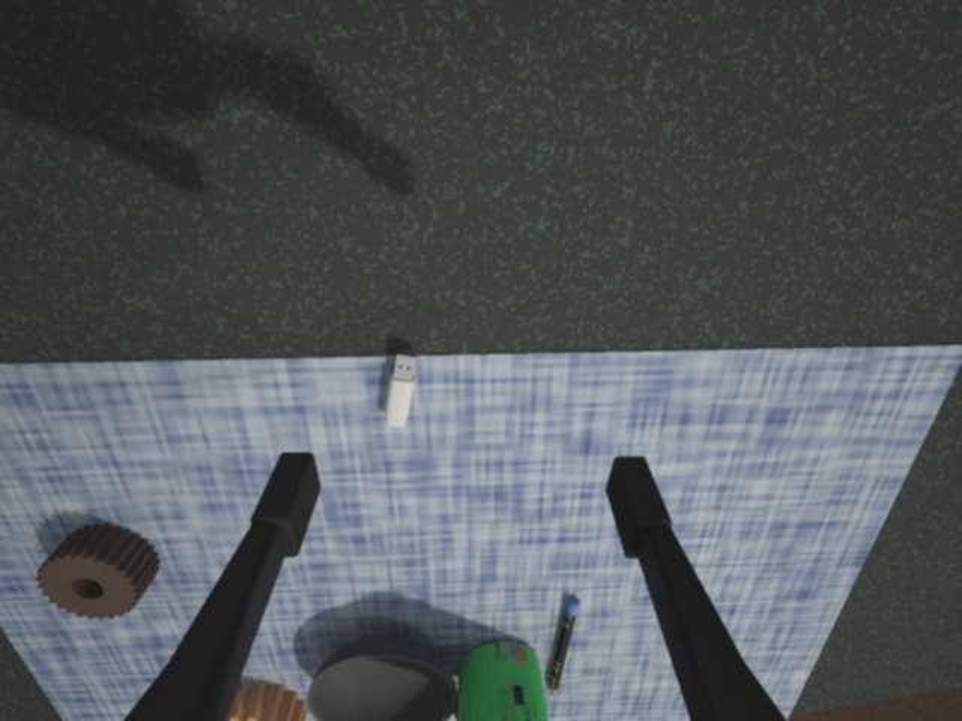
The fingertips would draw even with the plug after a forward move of 9.3 cm.
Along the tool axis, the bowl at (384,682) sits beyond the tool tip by 6.7 cm.
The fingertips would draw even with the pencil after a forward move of 7.3 cm.
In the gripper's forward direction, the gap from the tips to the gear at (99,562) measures 6.6 cm.
